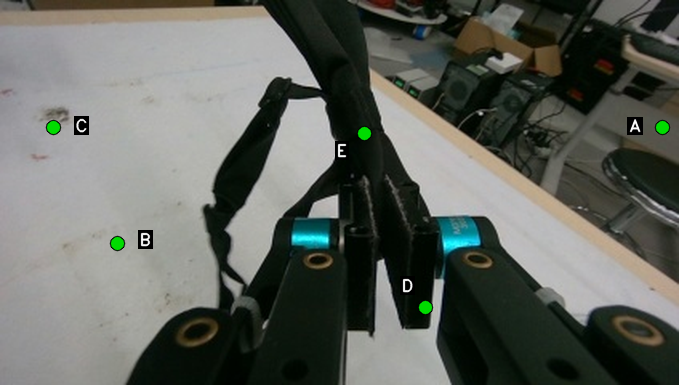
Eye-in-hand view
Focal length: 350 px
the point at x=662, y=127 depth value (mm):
1406
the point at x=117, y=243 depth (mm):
224
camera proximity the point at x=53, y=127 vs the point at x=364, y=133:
point at x=364, y=133
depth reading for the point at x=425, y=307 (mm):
84
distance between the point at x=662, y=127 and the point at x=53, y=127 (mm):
1928
